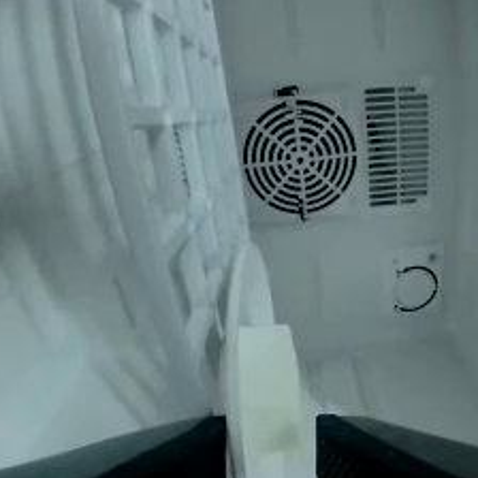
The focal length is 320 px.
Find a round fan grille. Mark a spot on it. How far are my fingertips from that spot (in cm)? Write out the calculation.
Where the fingertips would meet: at (295, 413), depth ≈ 11.0 cm
Round fan grille: at (299, 148), depth ≈ 23.3 cm
Forward = object depth − fingertip depth = 23.3 − 11.0 = 12.3 cm
Right of the fingertips ≈ 1.2 cm
Down from the fingertips ≈ -14.2 cm
Straight-line distance = √(forward² + right² + down²) = √(12.3² + 1.2² + (-14.2)²) = 18.8 cm
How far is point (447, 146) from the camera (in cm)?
22.9
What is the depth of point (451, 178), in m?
0.238
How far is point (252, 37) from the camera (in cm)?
20.4
